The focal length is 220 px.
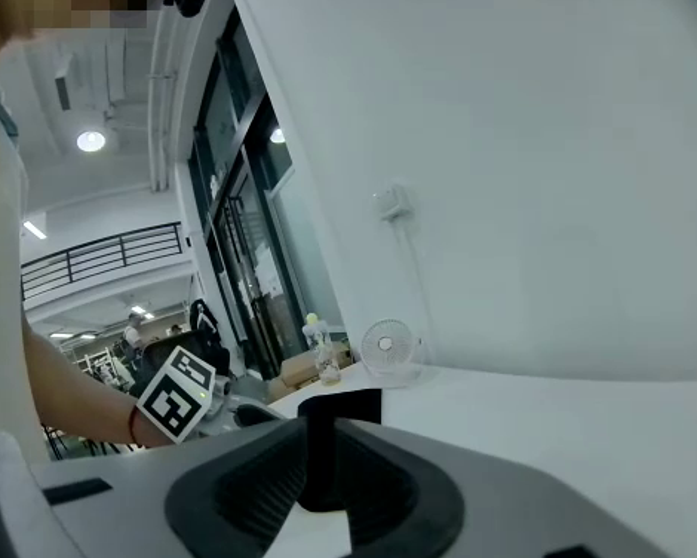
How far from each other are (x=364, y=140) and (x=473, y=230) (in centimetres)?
45.8

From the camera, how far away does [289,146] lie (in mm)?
954

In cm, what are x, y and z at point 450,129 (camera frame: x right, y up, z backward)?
(26.1, 38.4, -51.2)

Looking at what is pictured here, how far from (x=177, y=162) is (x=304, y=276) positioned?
13.635 ft

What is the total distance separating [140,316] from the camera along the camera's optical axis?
11.926ft

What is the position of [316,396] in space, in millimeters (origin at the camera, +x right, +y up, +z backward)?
(-91, -348, -596)

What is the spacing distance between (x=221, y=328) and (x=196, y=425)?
3.90 m

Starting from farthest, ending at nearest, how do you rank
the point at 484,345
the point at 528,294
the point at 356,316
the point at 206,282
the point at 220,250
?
1. the point at 206,282
2. the point at 220,250
3. the point at 356,316
4. the point at 484,345
5. the point at 528,294

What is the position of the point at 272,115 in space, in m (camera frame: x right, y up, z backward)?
(-0.575, 1.340, -1.570)

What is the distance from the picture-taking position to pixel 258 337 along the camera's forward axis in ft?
8.90

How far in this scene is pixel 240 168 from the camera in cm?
206.8

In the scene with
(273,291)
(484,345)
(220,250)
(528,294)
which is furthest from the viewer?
(220,250)

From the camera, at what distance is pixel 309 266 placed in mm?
1683

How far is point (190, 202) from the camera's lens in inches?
140.85

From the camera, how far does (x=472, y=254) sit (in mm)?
549

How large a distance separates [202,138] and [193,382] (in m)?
4.39

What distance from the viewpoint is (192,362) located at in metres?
0.22

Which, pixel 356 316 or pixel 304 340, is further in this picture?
pixel 304 340

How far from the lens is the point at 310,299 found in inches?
69.53

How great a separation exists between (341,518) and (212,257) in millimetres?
4199

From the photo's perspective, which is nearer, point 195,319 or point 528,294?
point 528,294

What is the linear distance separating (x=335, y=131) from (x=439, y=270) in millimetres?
624

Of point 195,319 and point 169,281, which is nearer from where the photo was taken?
point 195,319
